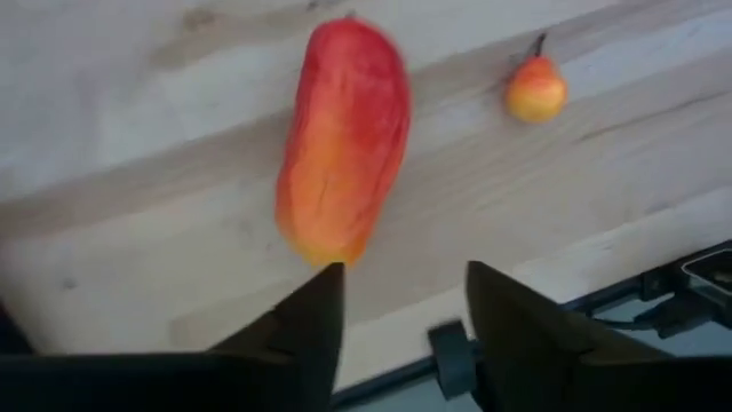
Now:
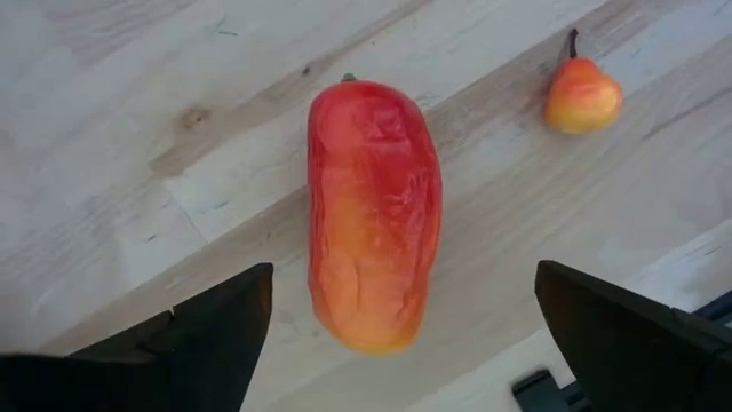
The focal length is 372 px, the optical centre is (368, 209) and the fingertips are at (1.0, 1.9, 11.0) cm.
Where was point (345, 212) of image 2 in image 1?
[324, 127]
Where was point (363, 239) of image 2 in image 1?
[334, 155]
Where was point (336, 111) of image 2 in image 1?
[336, 39]
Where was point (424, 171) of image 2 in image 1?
[398, 110]
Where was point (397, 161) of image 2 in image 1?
[377, 95]
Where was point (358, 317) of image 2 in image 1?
[316, 224]
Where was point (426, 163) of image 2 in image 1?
[400, 104]
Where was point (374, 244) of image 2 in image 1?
[343, 161]
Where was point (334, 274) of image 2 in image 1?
[304, 177]
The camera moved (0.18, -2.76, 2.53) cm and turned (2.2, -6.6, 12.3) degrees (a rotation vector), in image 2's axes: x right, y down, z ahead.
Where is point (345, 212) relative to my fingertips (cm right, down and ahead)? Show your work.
Same point in image 1: (324, 127)
Lens distortion: small
Corrected for the turn = (324, 127) rotated by (-2.2, 6.6, -12.3) degrees = (352, 149)
Parallax in y = 149 − 212 = -63 px
Pixels from centre = 149 − 209 = -60 px
Depth = (focal length × move down − pixels from centre × move ahead) / parallax = (372 × (-2.76) − (-60) × 2.53) / (-63) = (-1026.72 − (-151.8)) / (-63) = -874.92 / (-63) = 13.9 cm
Right of the camera = (x − centre x) × depth / focal length = (345 − 368) × 13.9 / 372 = -0.9 cm
Down from the camera = (y − centre y) × depth / focal length = (212 − 209) × 13.9 / 372 = 0.1 cm
From the fingertips = (right, down, depth) − fingertips = (-0.9, 0.1, 13.9) − (1.0, 1.9, 11.0) = (-1.9, -1.8, 2.9) cm
Between the fingers? no
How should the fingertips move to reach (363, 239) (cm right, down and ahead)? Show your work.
Same point in image 1: (334, 155)
Lens distortion: small
Corrected for the turn = (334, 155) rotated by (-2.2, 6.6, -12.3) degrees = (368, 173)
Parallax in y = 173 − 239 = -66 px
Pixels from centre = 173 − 209 = -36 px
Depth = (focal length × move down − pixels from centre × move ahead) / parallax = (372 × (-2.76) − (-36) × 2.53) / (-66) = (-1026.72 − (-91.08)) / (-66) = -935.64 / (-66) = 14.2 cm
Right of the camera = (x − centre x) × depth / focal length = (363 − 368) × 14.2 / 372 = -0.2 cm
Down from the camera = (y − centre y) × depth / focal length = (239 − 209) × 14.2 / 372 = 1.1 cm
From the fingertips = (right, down, depth) − fingertips = (-0.2, 1.1, 14.2) − (1.0, 1.9, 11.0) = (-1.2, -0.8, 3.2) cm
Between the fingers? no
